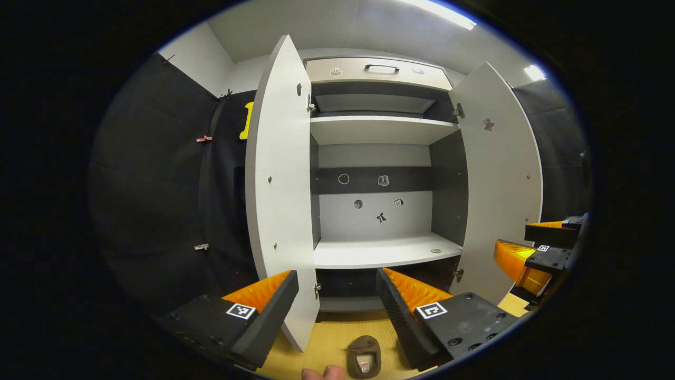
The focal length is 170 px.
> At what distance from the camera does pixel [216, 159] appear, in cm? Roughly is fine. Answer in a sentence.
Along the camera's viewing axis, pixel [216, 159] is 84 cm out.
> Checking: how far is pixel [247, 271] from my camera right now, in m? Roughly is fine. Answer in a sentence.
The depth of pixel [247, 271] is 0.84 m.
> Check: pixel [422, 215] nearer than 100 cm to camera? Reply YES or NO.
YES
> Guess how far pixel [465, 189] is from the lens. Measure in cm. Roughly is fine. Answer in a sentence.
The distance between the lens and pixel [465, 189] is 43 cm.
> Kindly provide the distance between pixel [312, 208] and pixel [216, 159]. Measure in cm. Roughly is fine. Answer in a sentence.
The real-world distance between pixel [312, 208] and pixel [216, 159] is approximately 80 cm.
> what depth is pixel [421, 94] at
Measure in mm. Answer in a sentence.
In this image, the depth of pixel [421, 94] is roughly 497 mm.
